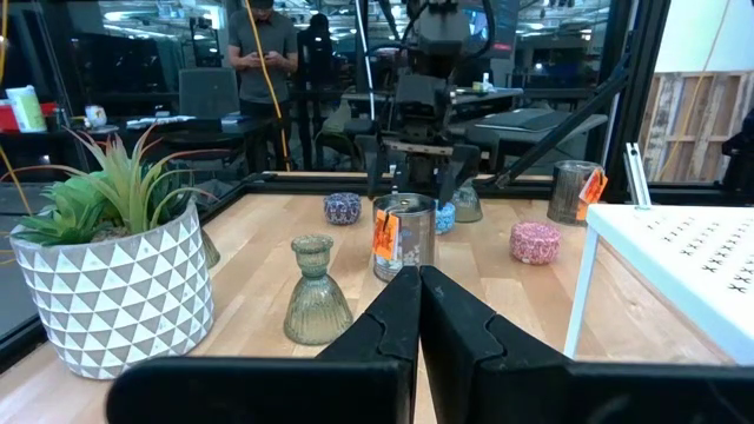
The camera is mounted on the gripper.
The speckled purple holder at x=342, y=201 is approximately 6 centimetres in width.
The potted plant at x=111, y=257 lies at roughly 28 centimetres from the camera.
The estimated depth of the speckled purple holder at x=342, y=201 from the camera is 63 centimetres.
